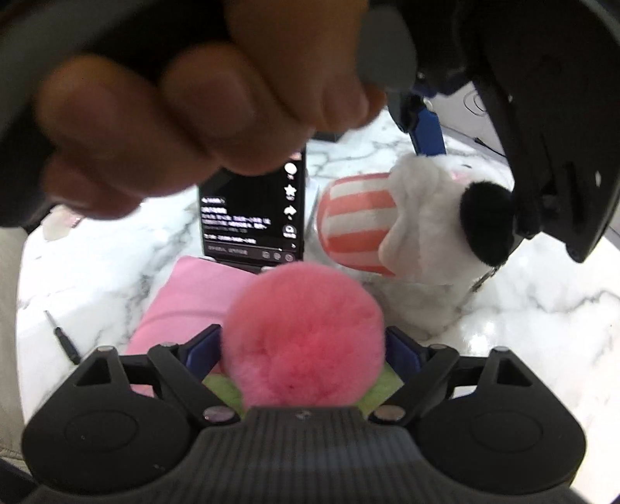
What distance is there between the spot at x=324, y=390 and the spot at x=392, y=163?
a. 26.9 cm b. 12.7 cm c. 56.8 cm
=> a
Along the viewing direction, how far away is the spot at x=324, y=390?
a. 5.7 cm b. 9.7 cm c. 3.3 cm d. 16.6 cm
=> b
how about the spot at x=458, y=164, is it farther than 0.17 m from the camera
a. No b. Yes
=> a
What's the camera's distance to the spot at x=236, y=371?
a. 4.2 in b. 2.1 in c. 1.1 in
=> a
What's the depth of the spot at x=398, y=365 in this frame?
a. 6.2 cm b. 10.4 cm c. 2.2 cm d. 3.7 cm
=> b
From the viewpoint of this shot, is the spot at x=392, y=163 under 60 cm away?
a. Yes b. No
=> a
